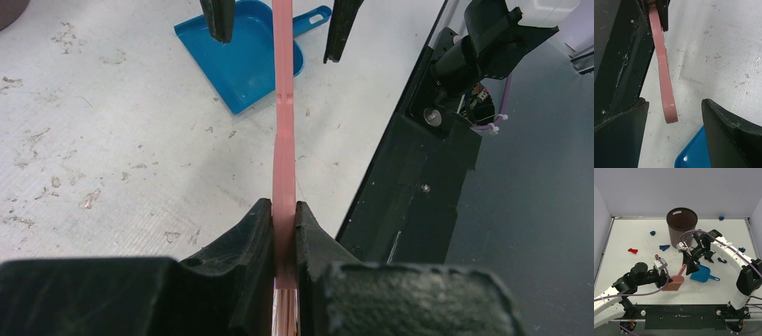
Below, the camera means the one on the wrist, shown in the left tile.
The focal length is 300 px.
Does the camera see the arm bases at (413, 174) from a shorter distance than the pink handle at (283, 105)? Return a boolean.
false

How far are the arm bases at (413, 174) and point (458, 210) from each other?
around 7.8 centimeters

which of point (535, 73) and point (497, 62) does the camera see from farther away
point (535, 73)

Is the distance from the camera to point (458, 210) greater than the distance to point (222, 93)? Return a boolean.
true

